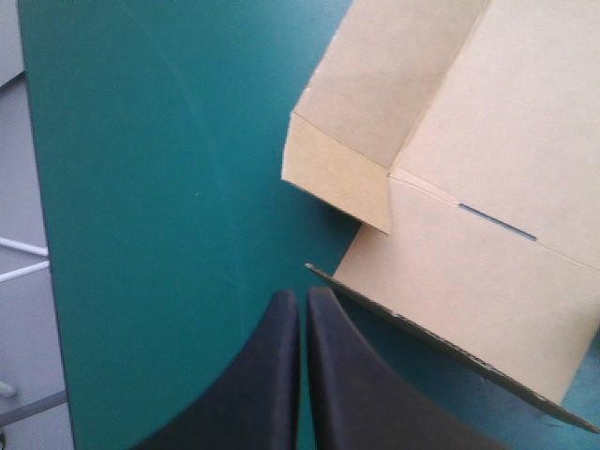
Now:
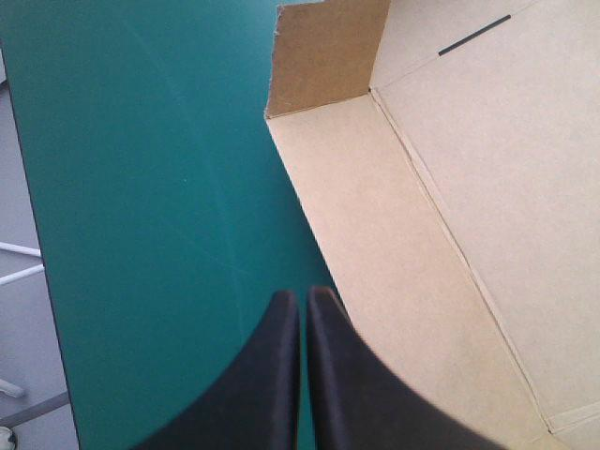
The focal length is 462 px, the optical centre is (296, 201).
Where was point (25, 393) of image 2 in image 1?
[17, 392]
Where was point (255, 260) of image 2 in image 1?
[261, 277]
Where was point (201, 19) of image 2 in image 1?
[222, 38]
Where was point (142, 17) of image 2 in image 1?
[164, 32]
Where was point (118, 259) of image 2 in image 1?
[126, 268]
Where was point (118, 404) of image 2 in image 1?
[117, 413]
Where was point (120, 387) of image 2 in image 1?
[120, 396]
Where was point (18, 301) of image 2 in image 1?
[16, 298]
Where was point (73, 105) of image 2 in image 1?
[91, 114]
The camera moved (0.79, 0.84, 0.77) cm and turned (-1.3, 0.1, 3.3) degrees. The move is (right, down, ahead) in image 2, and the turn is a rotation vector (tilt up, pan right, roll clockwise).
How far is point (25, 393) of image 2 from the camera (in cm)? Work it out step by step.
Same point in image 1: (17, 392)
Lens distortion: small
With the camera's turn undone = (17, 392) rotated by (1.3, -0.1, -3.3) degrees = (30, 396)
Shift in x = 30 − 25 = 5 px, too small to triangulate
Estimated depth ≈ 133.1 cm
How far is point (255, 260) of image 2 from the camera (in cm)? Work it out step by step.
Same point in image 1: (261, 277)
Lens distortion: small
With the camera's turn undone = (261, 277) rotated by (1.3, -0.1, -3.3) degrees = (264, 268)
Shift in x = 264 − 255 = 9 px, too small to triangulate
Estimated depth ≈ 39.6 cm
